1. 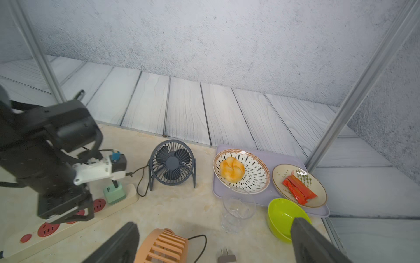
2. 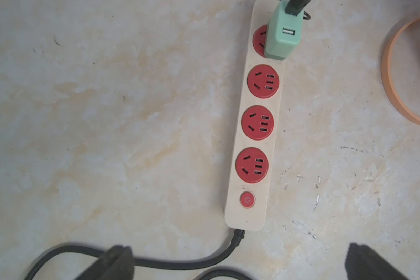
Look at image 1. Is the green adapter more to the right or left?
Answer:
left
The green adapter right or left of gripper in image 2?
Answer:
right
